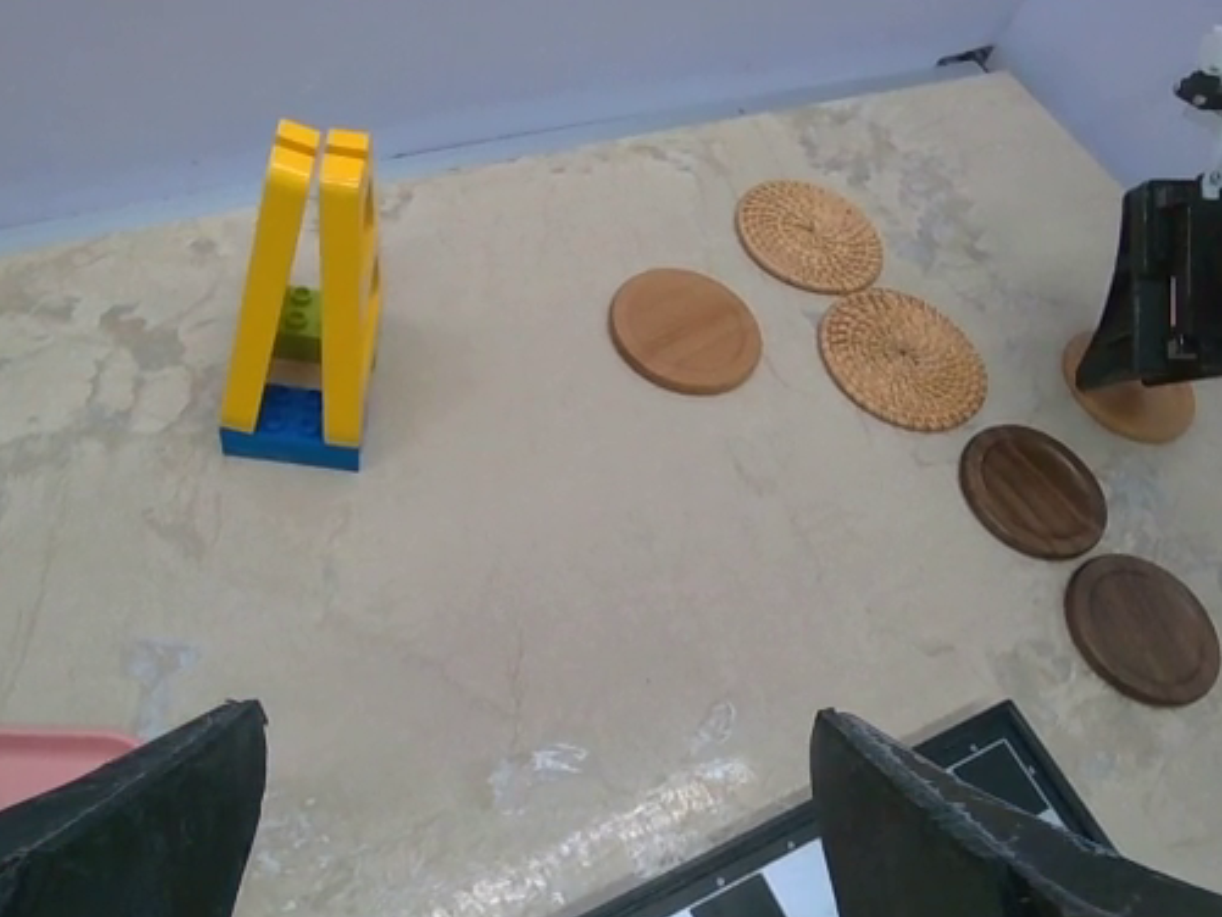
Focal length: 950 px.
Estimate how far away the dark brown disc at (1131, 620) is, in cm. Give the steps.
Real span ≈ 9.0 cm
Edges: (1079, 568), (1205, 694)
Span in pixels = √((1205 - 1079)² + (694 - 568)²) = 178 px
Depth = focal length · real span / span in pixels = 950 · 9.0 / 178 = 48.0 cm
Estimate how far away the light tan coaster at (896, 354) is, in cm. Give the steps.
Real span ≈ 10.5 cm
Edges: (841, 299), (962, 420)
Span in pixels = √((962 - 841)² + (420 - 299)²) = 171 px
Depth = focal length · real span / span in pixels = 950 · 10.5 / 171 = 58.3 cm
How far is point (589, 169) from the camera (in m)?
0.605
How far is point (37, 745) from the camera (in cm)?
36.5
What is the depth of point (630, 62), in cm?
62.8
